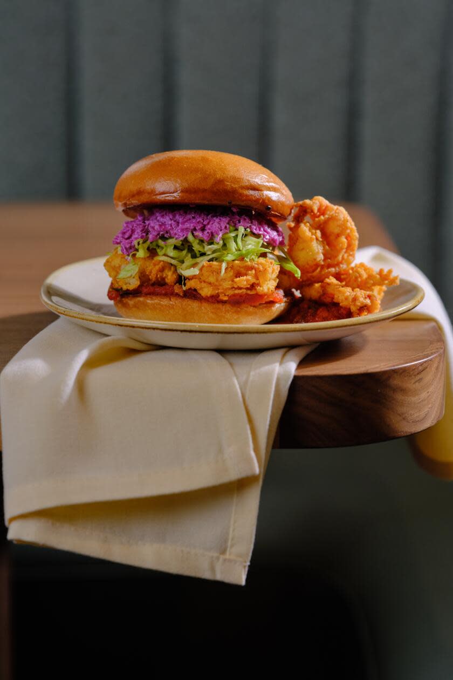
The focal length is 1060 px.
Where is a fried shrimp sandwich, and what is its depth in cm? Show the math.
Pixel: (200, 240)
Endpoints: (116, 236), (282, 244)
Span in the image = sqrt((282 - 116)^2 + (244 - 236)^2) = 166 px
Real span: about 11.1 cm
Distance = focal length * real span / span in the image = 1060 * 11.1 / 166 = 70.9 cm
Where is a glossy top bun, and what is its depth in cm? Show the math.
Pixel: (201, 183)
Endpoints: (119, 179), (288, 190)
Span in the image = sqrt((288 - 119)^2 + (190 - 179)^2) = 169 px
Real span: about 11.1 cm
Distance = focal length * real span / span in the image = 1060 * 11.1 / 169 = 69.6 cm
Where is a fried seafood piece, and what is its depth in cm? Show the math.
Pixel: (352, 289)
Endpoints: (301, 294), (398, 282)
Span in the image = sqrt((398 - 301)^2 + (294 - 282)^2) = 98 px
Real span: about 6.7 cm
Distance = focal length * real span / span in the image = 1060 * 6.7 / 98 = 72.5 cm
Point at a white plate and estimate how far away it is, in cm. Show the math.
Pixel: (103, 317)
Endpoints: (41, 298), (416, 306)
Span in the image = sqrt((416 - 41)^2 + (306 - 298)^2) = 375 px
Real span: about 22.8 cm
Distance = focal length * real span / span in the image = 1060 * 22.8 / 375 = 64.4 cm
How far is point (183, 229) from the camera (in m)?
0.705
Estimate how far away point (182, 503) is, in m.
0.594
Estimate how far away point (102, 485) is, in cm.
58.8
